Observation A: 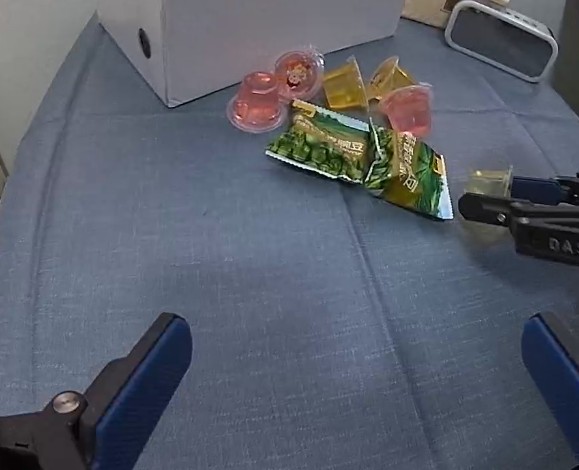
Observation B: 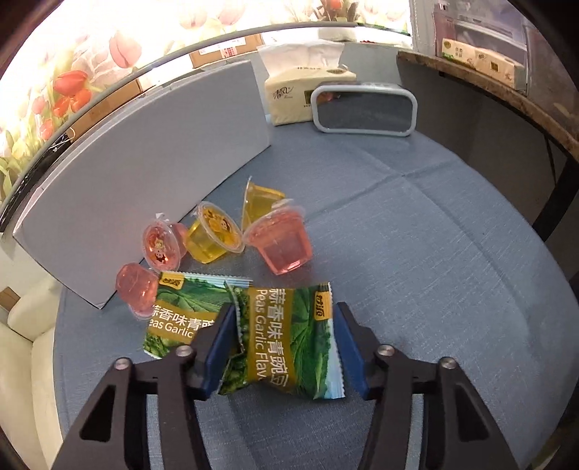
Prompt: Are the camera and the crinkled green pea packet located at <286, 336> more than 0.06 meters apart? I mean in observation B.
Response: Yes

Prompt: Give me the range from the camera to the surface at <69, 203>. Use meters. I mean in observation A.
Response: About 0.240 meters

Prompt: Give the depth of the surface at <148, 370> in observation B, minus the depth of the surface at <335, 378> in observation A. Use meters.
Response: -0.132 meters

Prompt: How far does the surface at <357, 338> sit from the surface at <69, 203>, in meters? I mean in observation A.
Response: About 0.200 meters

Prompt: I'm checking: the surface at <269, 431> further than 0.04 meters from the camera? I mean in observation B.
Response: Yes

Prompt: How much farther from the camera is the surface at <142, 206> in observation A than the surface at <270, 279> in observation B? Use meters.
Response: 0.093 meters

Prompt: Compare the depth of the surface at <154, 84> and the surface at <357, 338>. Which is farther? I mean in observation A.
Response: The surface at <154, 84>

